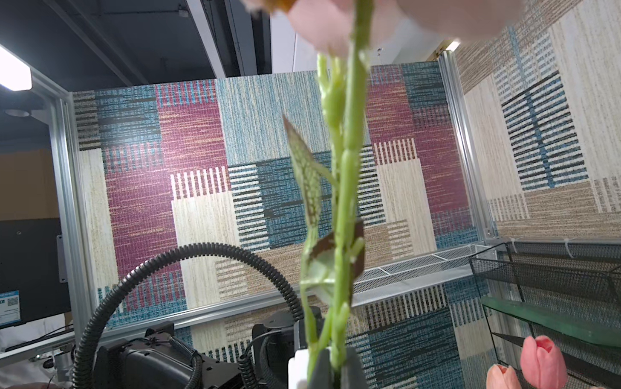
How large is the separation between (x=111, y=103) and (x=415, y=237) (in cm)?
84.6

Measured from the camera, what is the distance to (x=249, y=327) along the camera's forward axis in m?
0.724

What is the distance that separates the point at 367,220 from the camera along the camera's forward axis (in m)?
0.793

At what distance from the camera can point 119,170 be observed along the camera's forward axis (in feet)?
2.400

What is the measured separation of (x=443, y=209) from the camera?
826 millimetres

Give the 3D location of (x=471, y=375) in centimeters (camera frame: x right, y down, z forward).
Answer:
(46.5, 48.5, 77.0)

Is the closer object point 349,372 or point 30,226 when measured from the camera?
point 349,372

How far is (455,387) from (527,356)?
651mm

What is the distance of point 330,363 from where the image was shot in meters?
0.083

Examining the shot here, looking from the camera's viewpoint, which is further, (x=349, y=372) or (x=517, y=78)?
(x=517, y=78)

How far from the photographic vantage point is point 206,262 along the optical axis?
729mm

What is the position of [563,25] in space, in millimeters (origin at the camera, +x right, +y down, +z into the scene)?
(494, -306, 525)

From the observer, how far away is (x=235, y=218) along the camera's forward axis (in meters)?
0.750

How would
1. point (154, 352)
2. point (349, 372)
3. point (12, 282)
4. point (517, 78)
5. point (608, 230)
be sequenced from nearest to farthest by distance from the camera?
1. point (349, 372)
2. point (154, 352)
3. point (608, 230)
4. point (517, 78)
5. point (12, 282)

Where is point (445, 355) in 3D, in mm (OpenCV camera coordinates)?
(385, 427, 770)

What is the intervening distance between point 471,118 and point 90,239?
103.1cm

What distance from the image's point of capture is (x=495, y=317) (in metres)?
0.783

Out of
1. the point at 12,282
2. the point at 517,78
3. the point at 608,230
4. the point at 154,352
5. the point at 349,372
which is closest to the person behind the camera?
the point at 349,372

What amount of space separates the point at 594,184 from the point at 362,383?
708mm

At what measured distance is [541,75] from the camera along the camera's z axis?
589 millimetres

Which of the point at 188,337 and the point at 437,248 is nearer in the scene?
the point at 188,337

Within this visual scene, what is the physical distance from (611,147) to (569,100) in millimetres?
116

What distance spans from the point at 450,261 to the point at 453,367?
0.953ft
